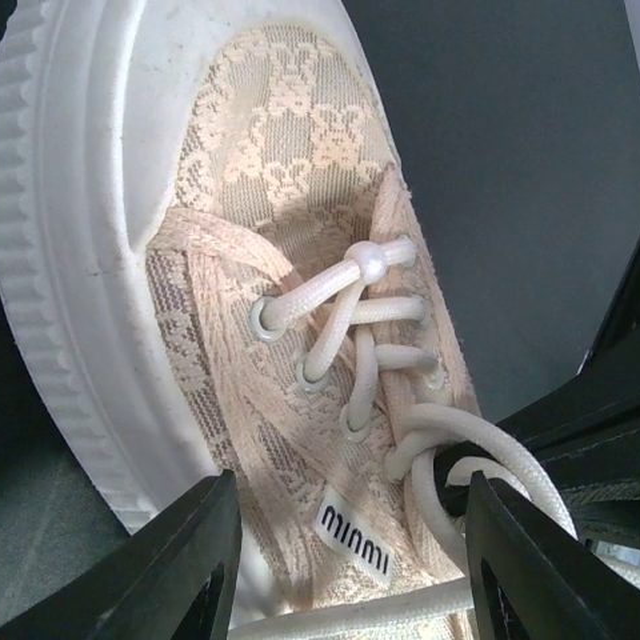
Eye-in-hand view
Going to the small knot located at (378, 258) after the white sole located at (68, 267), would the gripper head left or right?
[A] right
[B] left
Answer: [A] right
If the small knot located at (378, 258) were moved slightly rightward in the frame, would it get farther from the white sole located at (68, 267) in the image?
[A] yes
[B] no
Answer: [A] yes
